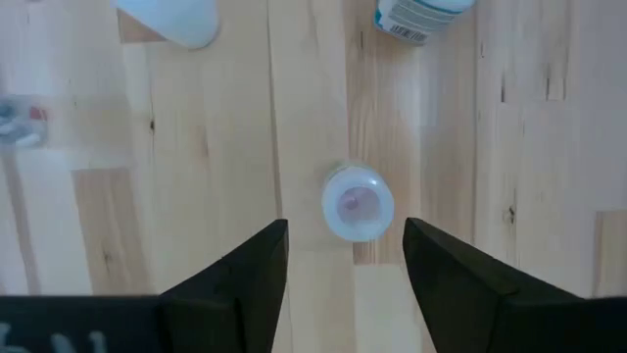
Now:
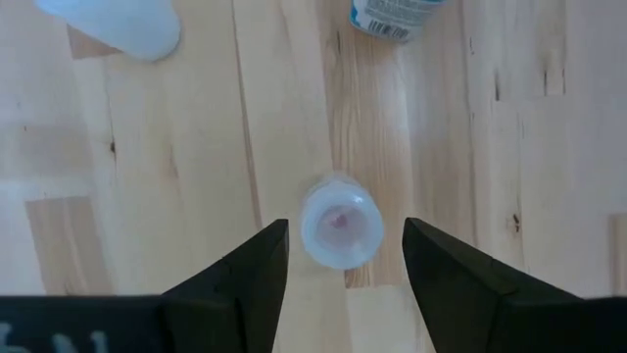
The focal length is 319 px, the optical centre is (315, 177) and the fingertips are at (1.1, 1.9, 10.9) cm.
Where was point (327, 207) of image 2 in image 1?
[347, 187]
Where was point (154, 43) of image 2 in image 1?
[196, 34]
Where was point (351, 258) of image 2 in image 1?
[362, 233]
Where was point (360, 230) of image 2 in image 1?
[373, 209]
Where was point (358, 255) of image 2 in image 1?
[368, 231]
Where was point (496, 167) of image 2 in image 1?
[496, 163]
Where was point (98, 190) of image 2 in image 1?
[137, 164]
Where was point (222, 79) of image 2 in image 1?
[254, 70]
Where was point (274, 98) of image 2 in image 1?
[300, 90]
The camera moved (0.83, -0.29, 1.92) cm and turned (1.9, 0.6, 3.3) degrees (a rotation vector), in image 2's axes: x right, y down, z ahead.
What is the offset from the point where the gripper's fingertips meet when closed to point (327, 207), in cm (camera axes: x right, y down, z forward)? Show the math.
Same point in image 1: (347, 187)
Lens distortion: small
Without the rotation = (347, 187) rotated by (-1.9, -0.6, -3.3) degrees = (345, 196)
Disparity in x = 345 − 327 = 18 px
Pixels from centre = 345 − 315 = 30 px
Depth = (focal length × move right − pixels from centre × move ahead) / disparity = (319 × 0.83 − 30 × 1.92) / 18 = (264.77 − 57.6) / 18 = 207.17 / 18 = 11.5 cm
Right of the camera = (x − centre x) × depth / focal length = (327 − 315) × 11.5 / 319 = 0.4 cm
Down from the camera = (y − centre y) × depth / focal length = (207 − 177) × 11.5 / 319 = 1.1 cm
Offset = (right, down, depth) − fingertips = (0.4, 1.1, 11.5) − (1.1, 1.9, 10.9) = (-0.7, -0.8, 0.6) cm
Between the fingers? maybe
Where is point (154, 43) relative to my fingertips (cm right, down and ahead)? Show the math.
Same point in image 1: (196, 34)
Lens distortion: small
Without the rotation = (196, 34) rotated by (-1.9, -0.6, -3.3) degrees = (186, 53)
Disparity in x = 186 − 154 = 32 px
Pixels from centre = 186 − 315 = -129 px
Depth = (focal length × move right − pixels from centre × move ahead) / disparity = (319 × 0.83 − (-129) × 1.92) / 32 = (264.77 − (-247.68)) / 32 = 512.45 / 32 = 16.0 cm
Right of the camera = (x − centre x) × depth / focal length = (154 − 315) × 16.0 / 319 = -8.1 cm
Down from the camera = (y − centre y) × depth / focal length = (43 − 177) × 16.0 / 319 = -6.7 cm
Offset = (right, down, depth) − fingertips = (-8.1, -6.7, 16.0) − (1.1, 1.9, 10.9) = (-9.2, -8.6, 5.1) cm
Between the fingers? no
